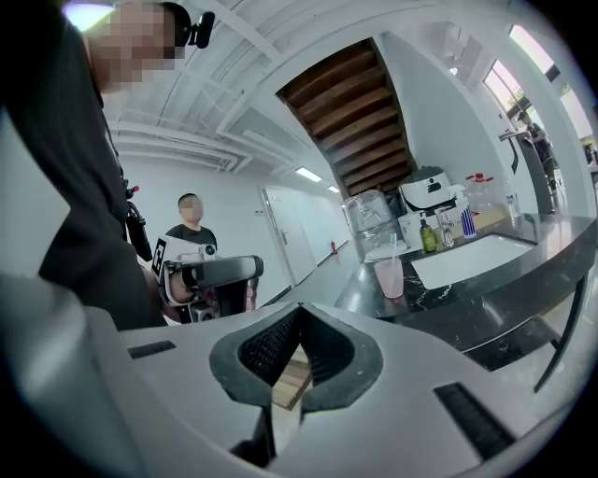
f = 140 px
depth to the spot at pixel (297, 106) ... 1.4m
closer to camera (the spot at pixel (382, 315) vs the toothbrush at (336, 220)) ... not in frame
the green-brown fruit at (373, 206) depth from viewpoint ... green-brown fruit not visible
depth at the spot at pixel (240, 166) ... 2.0m
